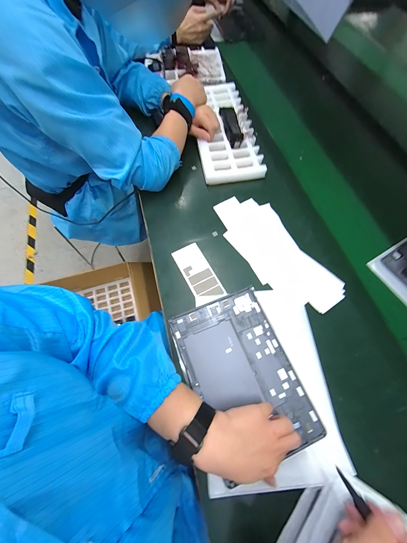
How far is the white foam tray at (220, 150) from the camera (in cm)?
60.2
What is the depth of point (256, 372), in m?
0.365
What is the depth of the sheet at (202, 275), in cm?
44.7
